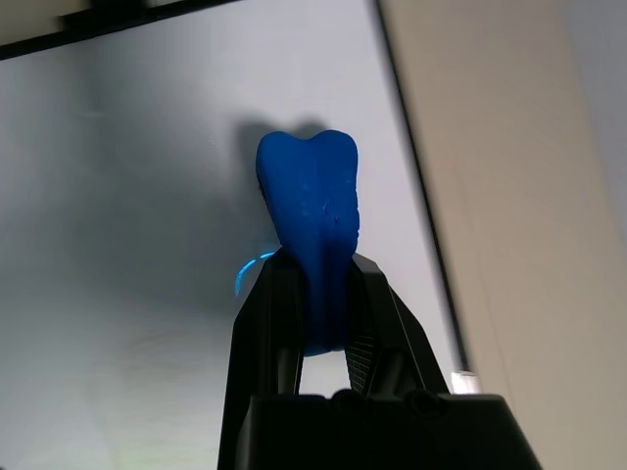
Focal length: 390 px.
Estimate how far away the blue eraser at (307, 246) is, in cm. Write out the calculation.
Real size ≈ 6.8 cm
Opposite edges: (306, 139), (310, 356)
Apparent size = √((310 − 306)² + (356 − 139)²) = 217 px
Distance from the camera = focal length × real size ÷ apparent size = 390 × 6.8 ÷ 217 = 12.2 cm
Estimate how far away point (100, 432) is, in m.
0.16
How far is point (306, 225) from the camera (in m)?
0.12
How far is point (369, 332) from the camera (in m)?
0.09
